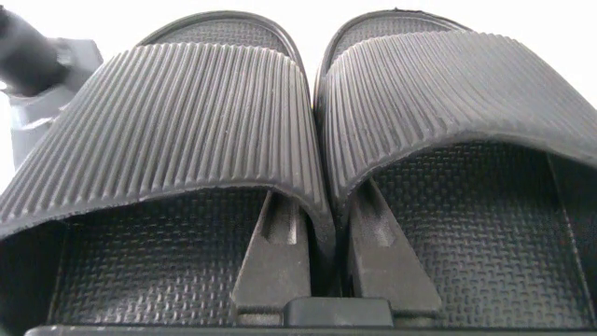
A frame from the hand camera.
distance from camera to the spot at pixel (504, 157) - 13.2 centimeters
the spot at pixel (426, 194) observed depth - 12.4 centimeters
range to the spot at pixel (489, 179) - 13.1 centimeters
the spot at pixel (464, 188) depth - 13.0 centimeters
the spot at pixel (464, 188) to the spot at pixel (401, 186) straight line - 3.1 centimeters
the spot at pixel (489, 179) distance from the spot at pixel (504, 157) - 1.2 centimeters
